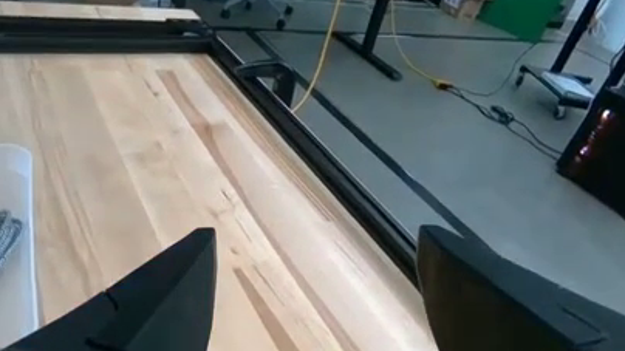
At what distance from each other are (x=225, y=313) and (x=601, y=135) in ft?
8.561

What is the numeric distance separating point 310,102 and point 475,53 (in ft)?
6.610

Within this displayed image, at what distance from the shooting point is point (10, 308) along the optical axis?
306 millimetres

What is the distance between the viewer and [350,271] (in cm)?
41.9

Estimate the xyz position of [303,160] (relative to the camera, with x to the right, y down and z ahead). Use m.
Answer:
(-0.010, -0.017, 0.539)

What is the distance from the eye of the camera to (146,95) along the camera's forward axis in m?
0.567

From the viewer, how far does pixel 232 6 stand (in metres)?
3.197

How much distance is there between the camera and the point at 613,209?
2459 millimetres

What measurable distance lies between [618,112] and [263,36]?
6.502 ft

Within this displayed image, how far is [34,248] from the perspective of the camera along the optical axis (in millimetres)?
350

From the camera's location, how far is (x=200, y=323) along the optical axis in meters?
0.088

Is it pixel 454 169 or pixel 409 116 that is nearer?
pixel 454 169

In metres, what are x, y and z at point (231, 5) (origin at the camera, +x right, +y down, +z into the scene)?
(-0.521, -1.089, 3.134)

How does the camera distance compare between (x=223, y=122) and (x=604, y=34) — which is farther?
(x=604, y=34)

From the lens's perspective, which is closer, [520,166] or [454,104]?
[520,166]

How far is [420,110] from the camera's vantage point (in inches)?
110.59

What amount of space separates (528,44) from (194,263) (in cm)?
495.1

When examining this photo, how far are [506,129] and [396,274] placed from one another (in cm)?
269.0

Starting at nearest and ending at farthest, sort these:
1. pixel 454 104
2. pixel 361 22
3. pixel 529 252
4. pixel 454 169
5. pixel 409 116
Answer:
pixel 529 252, pixel 454 169, pixel 409 116, pixel 454 104, pixel 361 22

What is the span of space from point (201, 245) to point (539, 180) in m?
2.644

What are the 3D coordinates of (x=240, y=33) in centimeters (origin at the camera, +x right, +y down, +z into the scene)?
(-45.6, -89.9, 310.5)

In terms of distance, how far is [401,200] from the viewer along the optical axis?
6.658ft

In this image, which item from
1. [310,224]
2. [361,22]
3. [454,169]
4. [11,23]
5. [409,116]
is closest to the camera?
[310,224]
